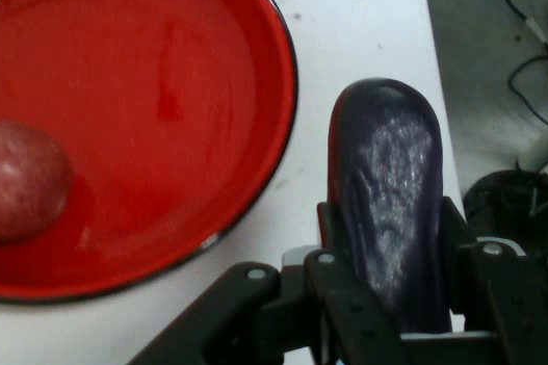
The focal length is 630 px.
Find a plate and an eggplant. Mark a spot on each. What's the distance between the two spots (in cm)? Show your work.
Plate: at (159, 70), depth ≈ 38.4 cm
Eggplant: at (395, 215), depth ≈ 17.8 cm
Difference across the image ≈ 13.0 cm
Depth difference = 38.4 - 17.8 = 20.6 cm
Straight-line distance = √(difference across the image² + depth difference²) = √(13.0² + 20.6²) = 24.4 cm
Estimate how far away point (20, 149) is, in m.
0.292
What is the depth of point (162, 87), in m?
0.381
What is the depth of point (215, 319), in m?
0.127
